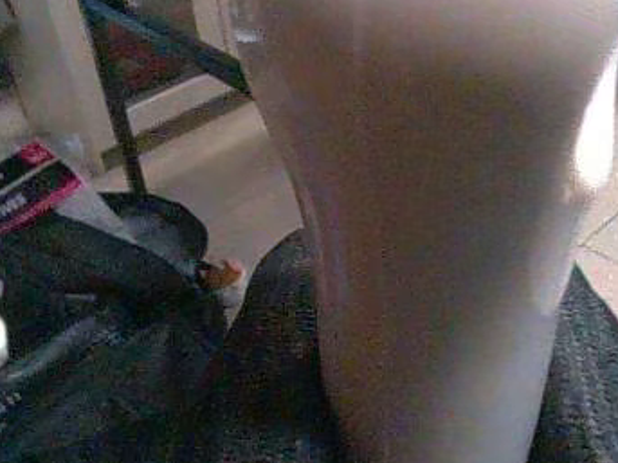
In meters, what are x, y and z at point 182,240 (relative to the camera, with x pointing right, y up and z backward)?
(-0.177, -0.013, -1.055)

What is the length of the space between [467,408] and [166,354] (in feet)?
2.715

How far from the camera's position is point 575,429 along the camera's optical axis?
61mm

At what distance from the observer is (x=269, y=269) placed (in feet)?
0.249

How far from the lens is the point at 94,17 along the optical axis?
1044 mm

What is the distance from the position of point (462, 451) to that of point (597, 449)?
11 millimetres

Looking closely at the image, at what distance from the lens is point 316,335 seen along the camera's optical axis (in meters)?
0.067

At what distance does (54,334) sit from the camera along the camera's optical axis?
83.7 centimetres

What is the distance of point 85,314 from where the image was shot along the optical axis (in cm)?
85.6

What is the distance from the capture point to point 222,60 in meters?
0.841

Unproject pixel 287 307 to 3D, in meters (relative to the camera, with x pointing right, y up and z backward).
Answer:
(-0.002, -0.007, -0.069)

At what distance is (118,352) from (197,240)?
0.867 feet

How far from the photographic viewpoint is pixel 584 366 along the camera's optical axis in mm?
65

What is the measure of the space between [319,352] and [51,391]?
2.671 ft

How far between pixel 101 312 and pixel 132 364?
7.1 centimetres

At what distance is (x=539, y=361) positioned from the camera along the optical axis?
2.26 inches

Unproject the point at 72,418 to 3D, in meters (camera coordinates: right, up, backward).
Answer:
(-0.247, -0.197, -0.790)
